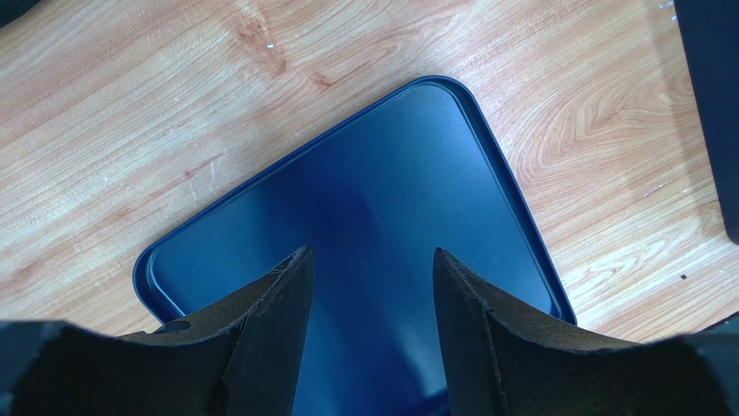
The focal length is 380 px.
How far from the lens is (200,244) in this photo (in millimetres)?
185

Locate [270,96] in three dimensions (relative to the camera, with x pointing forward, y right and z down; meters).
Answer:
(0.171, -0.048, -0.053)

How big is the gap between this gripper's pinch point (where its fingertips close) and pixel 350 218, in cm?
4.8

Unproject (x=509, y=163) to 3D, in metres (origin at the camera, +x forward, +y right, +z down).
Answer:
(0.197, 0.071, -0.025)

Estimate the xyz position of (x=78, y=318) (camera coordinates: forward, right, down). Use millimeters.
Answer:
(187, -150, 54)

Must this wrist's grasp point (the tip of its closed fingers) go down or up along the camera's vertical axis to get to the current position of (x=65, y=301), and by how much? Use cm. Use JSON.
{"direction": "down", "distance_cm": 2.5}

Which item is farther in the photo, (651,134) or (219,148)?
(651,134)

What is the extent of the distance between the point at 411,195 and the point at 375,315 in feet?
0.24

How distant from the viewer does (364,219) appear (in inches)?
7.64

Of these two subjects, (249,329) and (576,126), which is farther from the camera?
(576,126)

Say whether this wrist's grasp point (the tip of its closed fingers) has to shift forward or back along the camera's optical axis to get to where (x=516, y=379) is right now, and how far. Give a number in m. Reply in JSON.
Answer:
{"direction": "back", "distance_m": 0.087}

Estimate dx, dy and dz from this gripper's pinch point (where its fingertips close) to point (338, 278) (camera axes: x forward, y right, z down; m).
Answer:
(0.053, -0.019, 0.017)

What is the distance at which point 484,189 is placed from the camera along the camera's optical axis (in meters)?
0.20

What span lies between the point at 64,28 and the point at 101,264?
105mm

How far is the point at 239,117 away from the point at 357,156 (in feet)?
0.19

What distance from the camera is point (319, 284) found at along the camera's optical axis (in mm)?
202

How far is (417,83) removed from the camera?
0.568 ft

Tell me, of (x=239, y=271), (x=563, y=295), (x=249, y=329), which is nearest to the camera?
(x=249, y=329)

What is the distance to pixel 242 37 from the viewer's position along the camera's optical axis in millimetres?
162

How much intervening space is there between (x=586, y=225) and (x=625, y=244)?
0.03 meters

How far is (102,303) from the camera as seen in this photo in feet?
0.61

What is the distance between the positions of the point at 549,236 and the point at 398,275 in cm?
8.9

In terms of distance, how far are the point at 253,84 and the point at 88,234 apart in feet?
0.35

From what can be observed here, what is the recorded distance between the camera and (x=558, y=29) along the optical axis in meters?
0.18

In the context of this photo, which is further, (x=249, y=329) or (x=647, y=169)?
(x=647, y=169)

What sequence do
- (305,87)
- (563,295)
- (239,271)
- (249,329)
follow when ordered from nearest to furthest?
(249,329), (305,87), (239,271), (563,295)

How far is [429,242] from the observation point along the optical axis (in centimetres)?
20.3
